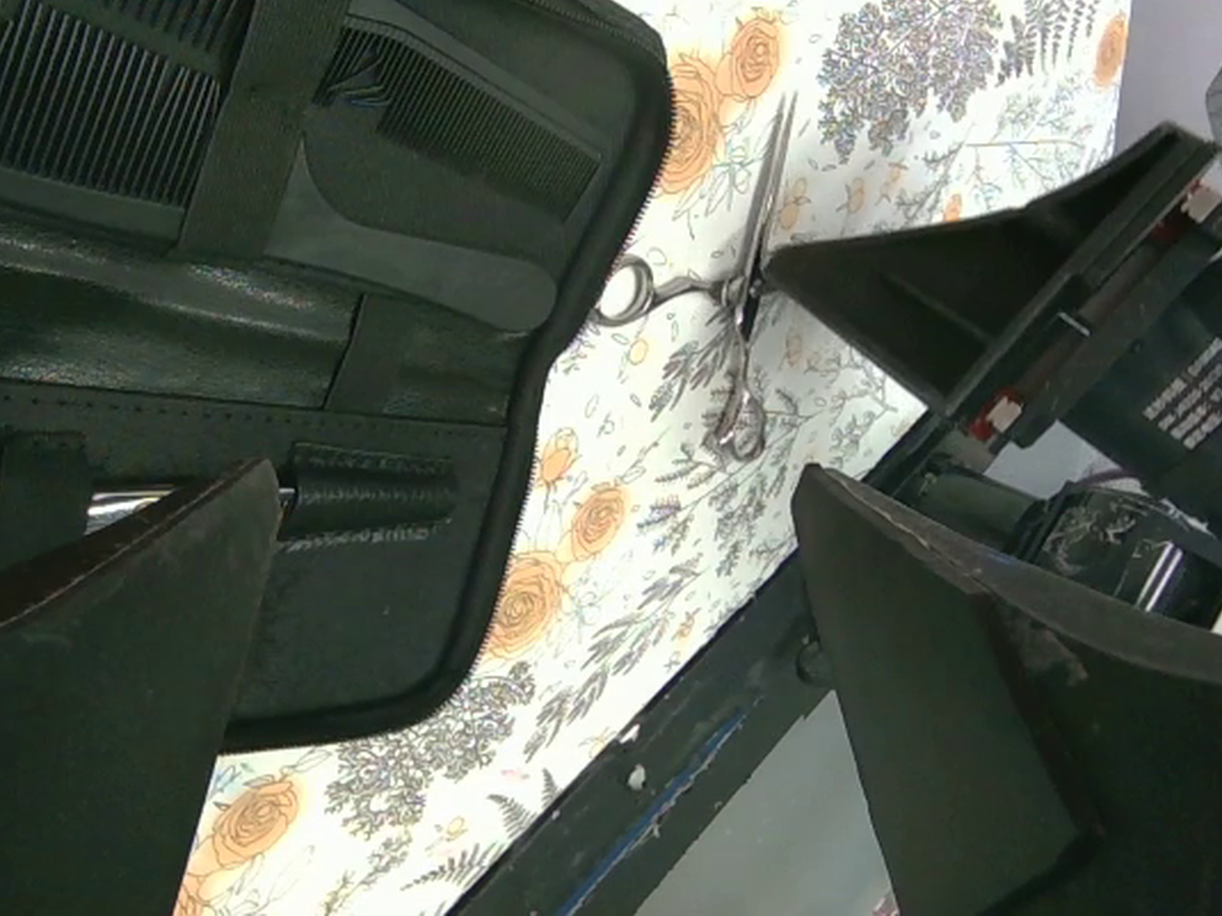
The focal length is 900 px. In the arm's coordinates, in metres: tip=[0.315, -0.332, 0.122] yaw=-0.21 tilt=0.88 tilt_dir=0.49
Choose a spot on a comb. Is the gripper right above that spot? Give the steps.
Comb: pixel (37, 26)
Where the gripper would land: (273, 348)
Error right in the image ~ -0.043 m
Error up in the image ~ 0.072 m
Image right, in the arm's axes = (cos(yaw), sin(yaw)) = (cos(-0.21), sin(-0.21)) = (0.978, -0.208)
Image up, in the arm's axes = (-sin(yaw), cos(yaw)) = (0.208, 0.978)
Move = error right * image right + error up * image up = -0.043 * (0.978, -0.208) + 0.072 * (0.208, 0.978) = (-0.027, 0.079) m
New position = tip + move = (0.315, -0.332) + (-0.027, 0.079) = (0.288, -0.253) m
Distance to move = sqrt((-0.027)**2 + 0.079**2) = 0.083 m
Lined up (within 0.02 m)? 0.083 >= 0.02, so no
